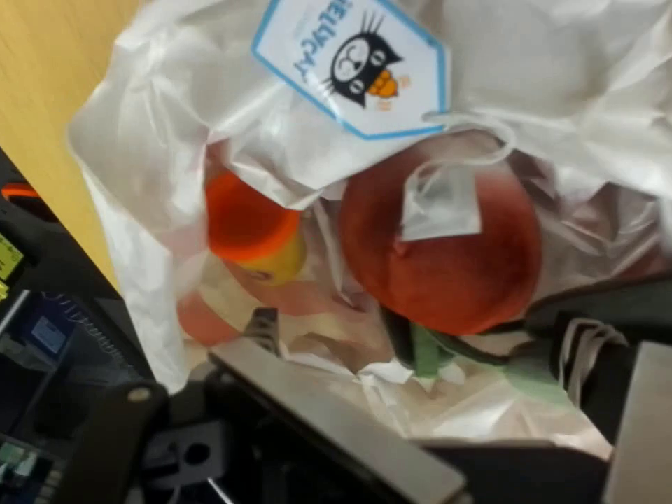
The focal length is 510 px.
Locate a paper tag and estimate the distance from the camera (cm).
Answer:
[353, 63], 12.1 cm

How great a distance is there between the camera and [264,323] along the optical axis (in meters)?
0.143

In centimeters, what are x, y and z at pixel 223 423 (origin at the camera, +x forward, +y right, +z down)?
(10.8, -2.4, 3.6)

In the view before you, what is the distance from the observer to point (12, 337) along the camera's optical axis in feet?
7.806

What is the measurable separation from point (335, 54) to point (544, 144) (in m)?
0.059

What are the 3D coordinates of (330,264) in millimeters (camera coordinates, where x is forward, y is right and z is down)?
(252, -3, 6)

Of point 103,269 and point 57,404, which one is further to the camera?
point 57,404

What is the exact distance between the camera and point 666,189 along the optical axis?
0.138m

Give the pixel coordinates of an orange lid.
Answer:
[251, 225]

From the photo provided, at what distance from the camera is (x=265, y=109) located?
0.515ft

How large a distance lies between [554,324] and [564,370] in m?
0.015

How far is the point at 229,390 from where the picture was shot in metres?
0.108

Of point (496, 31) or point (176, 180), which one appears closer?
point (496, 31)

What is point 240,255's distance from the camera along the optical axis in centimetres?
21.0

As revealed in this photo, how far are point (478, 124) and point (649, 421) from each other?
0.075 meters

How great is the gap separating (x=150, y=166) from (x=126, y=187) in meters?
0.013

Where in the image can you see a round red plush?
[465, 287]

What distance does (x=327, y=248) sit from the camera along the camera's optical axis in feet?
0.826

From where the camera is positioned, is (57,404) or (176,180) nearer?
(176,180)

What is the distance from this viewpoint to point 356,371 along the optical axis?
227 millimetres
